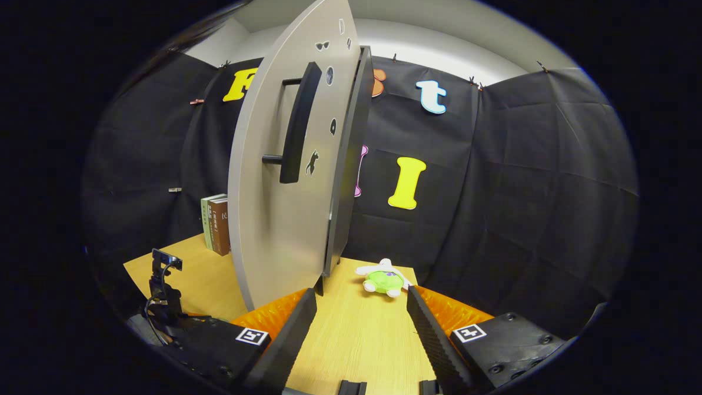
The door handle near x=296, y=130 is how far from the camera in inches? Answer: 6.2 inches.
Compute the depth of pixel x=346, y=283 in camera coordinates. (Unit: inches) Answer: 24.3 inches.
Distance of pixel x=373, y=271 from the lens in inches? Answer: 23.1 inches.
